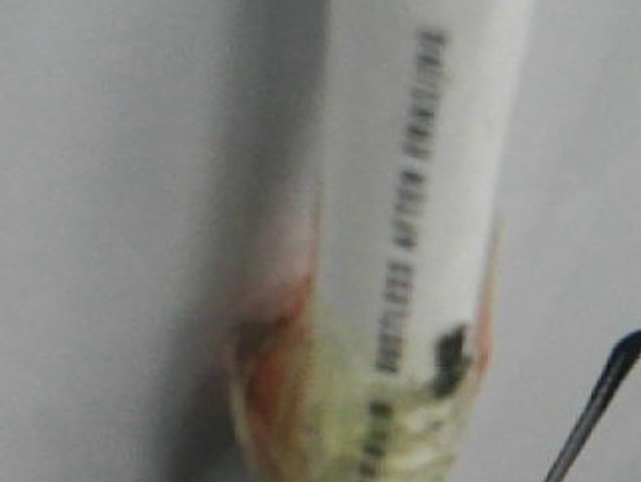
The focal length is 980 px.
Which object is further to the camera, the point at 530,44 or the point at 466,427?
the point at 466,427

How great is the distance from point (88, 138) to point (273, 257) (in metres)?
0.025

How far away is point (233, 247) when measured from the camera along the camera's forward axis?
9.9cm

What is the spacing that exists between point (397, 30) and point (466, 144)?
0.036 ft

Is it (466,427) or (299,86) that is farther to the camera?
(466,427)

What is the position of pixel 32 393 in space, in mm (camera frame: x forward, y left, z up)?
(104, 30, -16)

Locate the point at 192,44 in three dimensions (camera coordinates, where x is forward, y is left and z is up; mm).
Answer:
(84, 11, 16)

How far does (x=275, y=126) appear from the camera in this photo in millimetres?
92

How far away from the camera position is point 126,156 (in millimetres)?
89

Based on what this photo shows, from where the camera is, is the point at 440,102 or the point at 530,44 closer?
the point at 440,102

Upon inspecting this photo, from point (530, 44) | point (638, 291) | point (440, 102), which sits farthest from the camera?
point (638, 291)

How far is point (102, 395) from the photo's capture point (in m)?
0.108

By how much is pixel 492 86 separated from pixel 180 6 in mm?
26

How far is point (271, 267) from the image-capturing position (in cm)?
10.3

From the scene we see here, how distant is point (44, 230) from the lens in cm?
9.1

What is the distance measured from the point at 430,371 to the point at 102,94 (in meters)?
0.037

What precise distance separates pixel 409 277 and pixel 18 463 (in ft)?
0.178

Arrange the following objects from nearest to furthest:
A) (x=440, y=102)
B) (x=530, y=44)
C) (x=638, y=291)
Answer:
(x=440, y=102) → (x=530, y=44) → (x=638, y=291)

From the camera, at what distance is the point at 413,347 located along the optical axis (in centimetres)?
8.6

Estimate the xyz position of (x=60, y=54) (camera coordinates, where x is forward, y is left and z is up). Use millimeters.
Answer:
(80, 21, 15)

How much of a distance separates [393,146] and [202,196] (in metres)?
0.023

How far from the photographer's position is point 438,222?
3.22 inches

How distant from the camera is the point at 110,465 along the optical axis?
0.383 feet
